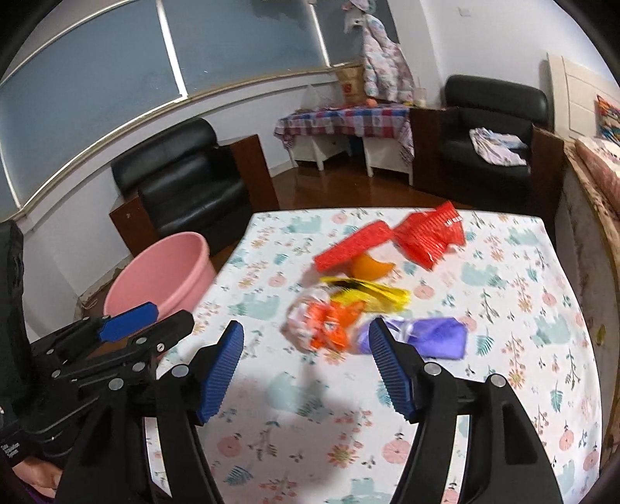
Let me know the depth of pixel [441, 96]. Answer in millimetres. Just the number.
1253
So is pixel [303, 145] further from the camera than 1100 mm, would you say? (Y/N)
Y.
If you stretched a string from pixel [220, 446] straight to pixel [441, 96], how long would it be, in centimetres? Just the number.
209.4
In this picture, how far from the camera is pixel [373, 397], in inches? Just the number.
6.6
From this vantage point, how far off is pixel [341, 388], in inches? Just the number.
7.2
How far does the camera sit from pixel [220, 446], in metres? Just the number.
0.154
